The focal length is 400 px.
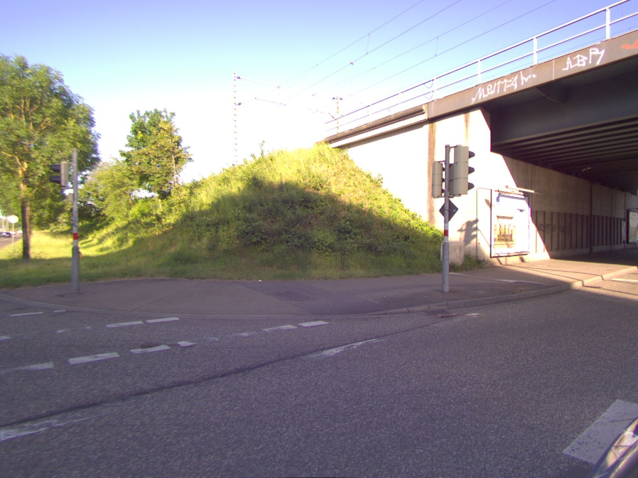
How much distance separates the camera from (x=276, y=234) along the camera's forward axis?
14788 mm

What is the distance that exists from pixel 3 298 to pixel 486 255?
51.1 ft

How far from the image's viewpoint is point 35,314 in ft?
24.1

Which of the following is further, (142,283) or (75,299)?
(142,283)

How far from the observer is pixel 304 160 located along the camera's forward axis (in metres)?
20.7

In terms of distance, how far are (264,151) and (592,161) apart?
60.3ft

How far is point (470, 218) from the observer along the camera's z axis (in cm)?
1596

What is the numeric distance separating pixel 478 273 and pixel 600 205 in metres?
19.1

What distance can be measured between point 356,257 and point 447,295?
5008 millimetres

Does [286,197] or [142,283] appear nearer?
[142,283]

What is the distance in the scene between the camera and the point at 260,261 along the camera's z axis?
13455 millimetres

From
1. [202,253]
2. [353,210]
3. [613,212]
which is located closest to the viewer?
[202,253]

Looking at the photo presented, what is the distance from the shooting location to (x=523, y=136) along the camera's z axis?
646 inches

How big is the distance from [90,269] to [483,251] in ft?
47.8

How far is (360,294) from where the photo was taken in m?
9.36

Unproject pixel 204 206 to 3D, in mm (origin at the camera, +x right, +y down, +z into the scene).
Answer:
(-6025, -1638, 20822)

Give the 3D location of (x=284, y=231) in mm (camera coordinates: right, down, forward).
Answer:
(-1317, -281, 14909)

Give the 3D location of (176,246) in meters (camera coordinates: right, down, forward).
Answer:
(-5.69, 0.29, 15.75)

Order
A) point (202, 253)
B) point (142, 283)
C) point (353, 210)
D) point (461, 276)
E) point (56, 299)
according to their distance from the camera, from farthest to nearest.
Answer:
point (353, 210), point (202, 253), point (461, 276), point (142, 283), point (56, 299)

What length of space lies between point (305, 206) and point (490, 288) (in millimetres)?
8678

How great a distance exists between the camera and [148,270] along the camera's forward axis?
1284 cm

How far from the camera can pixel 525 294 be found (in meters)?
9.79

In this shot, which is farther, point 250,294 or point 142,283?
point 142,283
